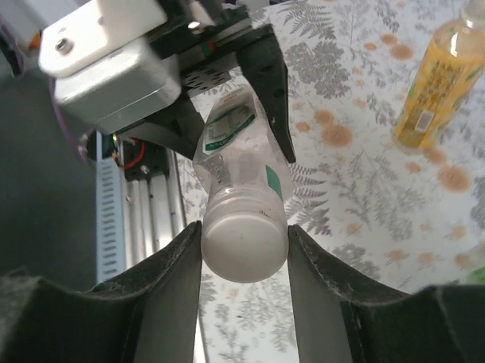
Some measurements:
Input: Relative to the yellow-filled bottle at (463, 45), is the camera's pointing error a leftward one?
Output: yes
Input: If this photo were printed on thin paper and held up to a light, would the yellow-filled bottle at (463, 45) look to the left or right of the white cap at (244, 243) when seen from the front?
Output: right
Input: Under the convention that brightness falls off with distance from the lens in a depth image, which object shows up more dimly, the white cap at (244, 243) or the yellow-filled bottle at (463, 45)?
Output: the yellow-filled bottle
